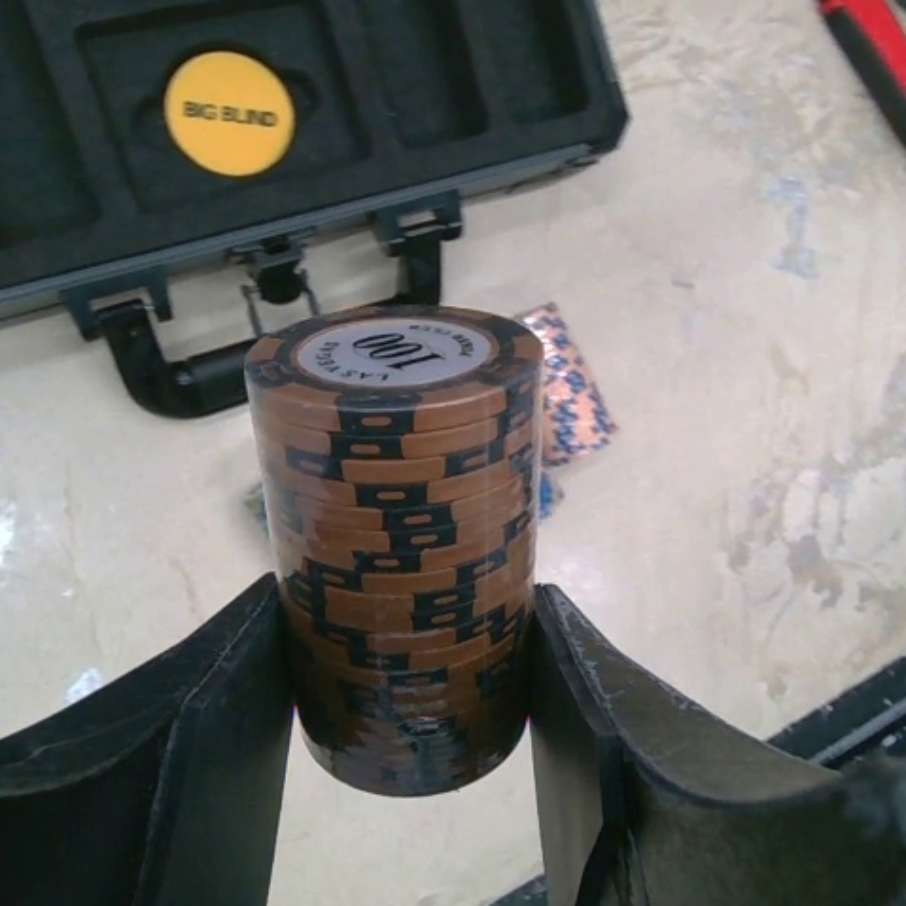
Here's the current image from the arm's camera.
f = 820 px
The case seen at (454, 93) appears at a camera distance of 13.6 inches.
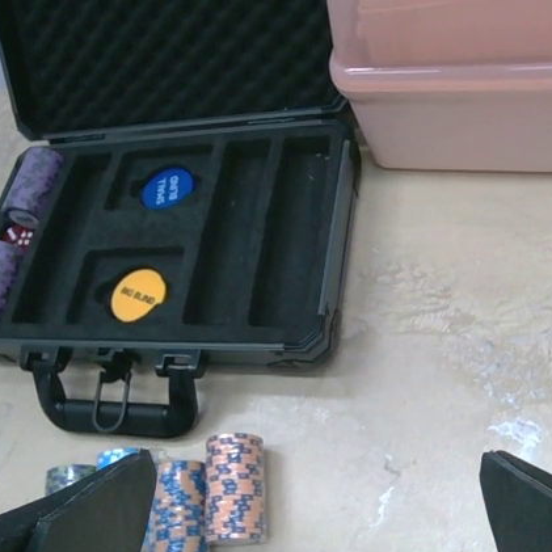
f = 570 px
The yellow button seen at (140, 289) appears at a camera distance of 18.1 inches.
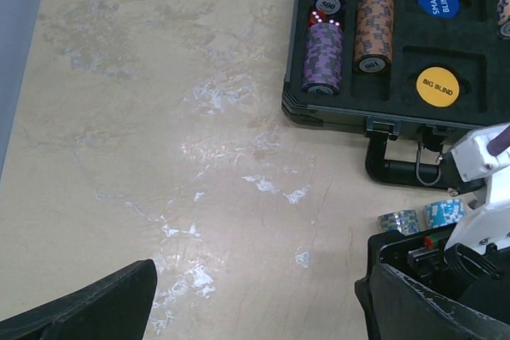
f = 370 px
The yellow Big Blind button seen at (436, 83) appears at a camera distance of 16.0 inches.
